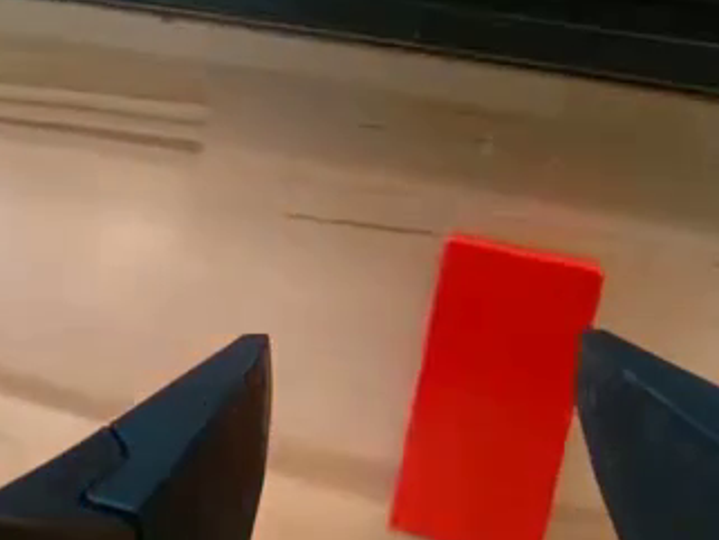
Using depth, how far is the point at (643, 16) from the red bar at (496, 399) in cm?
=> Roughly 7.8 centimeters.
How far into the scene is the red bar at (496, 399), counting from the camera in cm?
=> Roughly 14.2 centimeters.
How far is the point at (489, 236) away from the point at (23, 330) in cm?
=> Roughly 11.6 centimeters.
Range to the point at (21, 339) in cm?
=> Roughly 18.1 centimeters.
